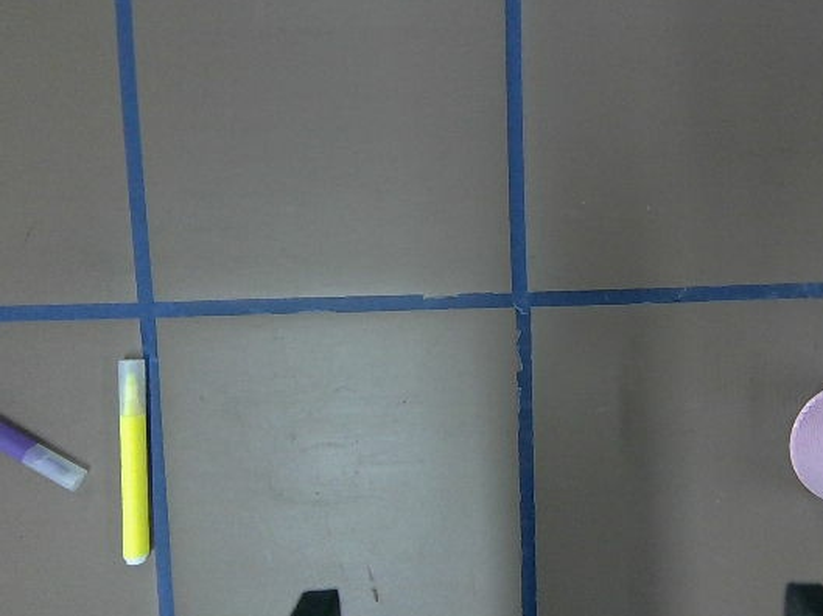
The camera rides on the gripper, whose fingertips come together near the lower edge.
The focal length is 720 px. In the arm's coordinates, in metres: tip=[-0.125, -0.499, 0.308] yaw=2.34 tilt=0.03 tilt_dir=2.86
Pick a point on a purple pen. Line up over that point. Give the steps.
Purple pen: at (19, 442)
Where the gripper would land: (507, 389)
Gap right in the image ≈ -0.314 m
Gap up in the image ≈ -0.031 m
Image right, in the arm's axes = (cos(yaw), sin(yaw)) = (cos(2.34), sin(2.34)) = (-0.696, 0.718)
Image up, in the arm's axes = (-sin(yaw), cos(yaw)) = (-0.718, -0.696)
Move = gap right × image right + gap up × image up = -0.314 × (-0.696, 0.718) + (-0.031) × (-0.718, -0.696) = (0.241, -0.204) m
Target = tip + move = (-0.125, -0.499) + (0.241, -0.204) = (0.116, -0.703) m
Distance to move = √(0.241² + (-0.204)²) = 0.316 m
Lined up already (within 0.02 m)? 0.316 ≥ 0.02, so no
